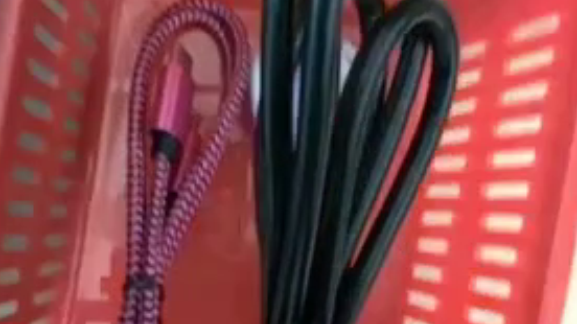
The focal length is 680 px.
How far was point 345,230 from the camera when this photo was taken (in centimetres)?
9.0

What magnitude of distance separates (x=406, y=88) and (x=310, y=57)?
0.016 m

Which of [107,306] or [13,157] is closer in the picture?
[13,157]

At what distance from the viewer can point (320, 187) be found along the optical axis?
0.290 ft

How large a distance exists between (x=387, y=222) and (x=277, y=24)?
0.105 ft

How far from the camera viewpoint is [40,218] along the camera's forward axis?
0.463 feet

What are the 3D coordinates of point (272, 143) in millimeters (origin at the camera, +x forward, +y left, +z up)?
(90, 2, 2)

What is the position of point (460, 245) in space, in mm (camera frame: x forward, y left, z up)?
(161, -39, -20)

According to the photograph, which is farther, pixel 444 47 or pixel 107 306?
pixel 107 306

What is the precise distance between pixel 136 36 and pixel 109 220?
0.155 ft

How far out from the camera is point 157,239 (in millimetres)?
139

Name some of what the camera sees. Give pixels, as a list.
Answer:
- pink braided cable (155,264)
- coiled black cable (345,99)

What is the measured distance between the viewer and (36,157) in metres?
0.135

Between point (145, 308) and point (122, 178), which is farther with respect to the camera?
point (122, 178)

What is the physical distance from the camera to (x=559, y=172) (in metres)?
0.138

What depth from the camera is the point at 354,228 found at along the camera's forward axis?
0.092m

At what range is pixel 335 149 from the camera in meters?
0.089
